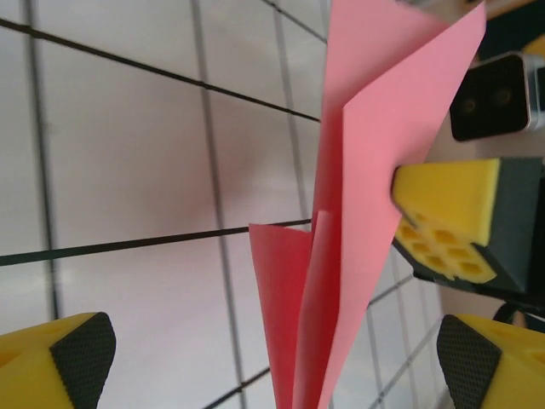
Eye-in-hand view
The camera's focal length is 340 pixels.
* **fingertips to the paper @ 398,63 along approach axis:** 7.7 centimeters
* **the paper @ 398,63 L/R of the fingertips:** right
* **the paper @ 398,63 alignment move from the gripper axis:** 4.9 centimeters to the right, 6.4 centimeters up
